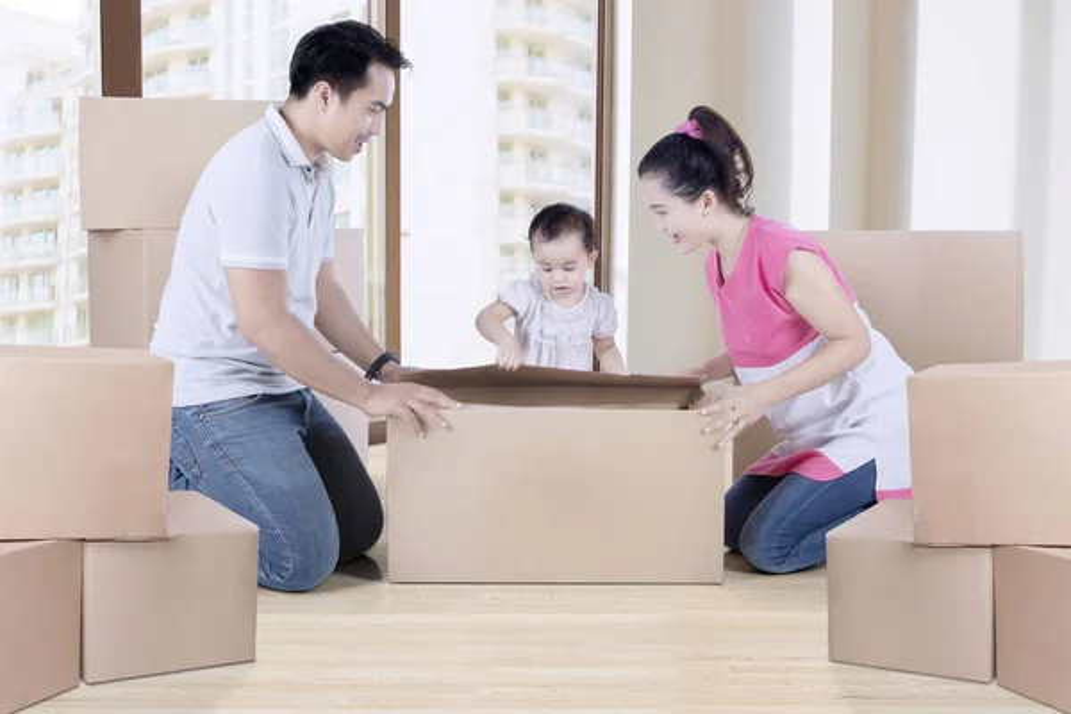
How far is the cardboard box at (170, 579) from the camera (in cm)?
167.5
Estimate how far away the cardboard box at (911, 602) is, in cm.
169.7
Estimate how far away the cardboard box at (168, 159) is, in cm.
240.4
